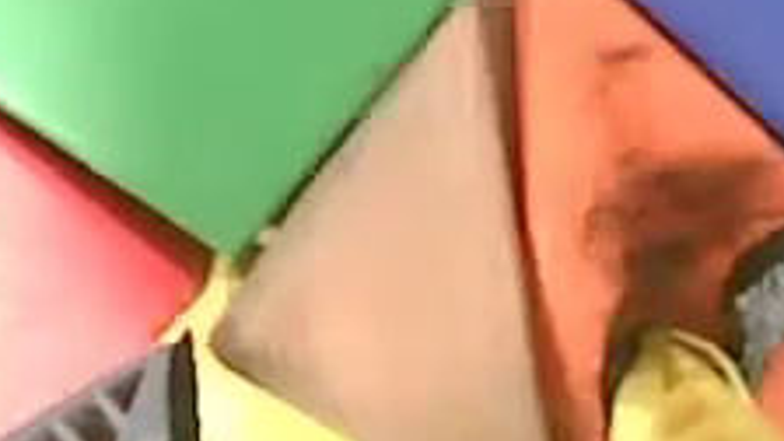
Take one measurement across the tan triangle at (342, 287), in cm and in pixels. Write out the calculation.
True size: about 2.4 cm
Opposite edges: (231, 300), (523, 268)
Apparent size = sqrt((523 - 231)^2 + (300 - 268)^2) = 294 px
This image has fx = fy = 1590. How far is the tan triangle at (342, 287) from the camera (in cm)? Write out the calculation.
Distance from the camera = focal length * true size / apparent size = 1590 * 2.4 / 294 = 13.0 cm
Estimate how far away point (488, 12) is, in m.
0.120
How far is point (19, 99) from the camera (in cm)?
12.3
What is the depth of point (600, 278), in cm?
12.7
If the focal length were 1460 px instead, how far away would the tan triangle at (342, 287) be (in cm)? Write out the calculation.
Distance from the camera = focal length * true size / apparent size = 1460 * 2.4 / 294 = 11.9 cm
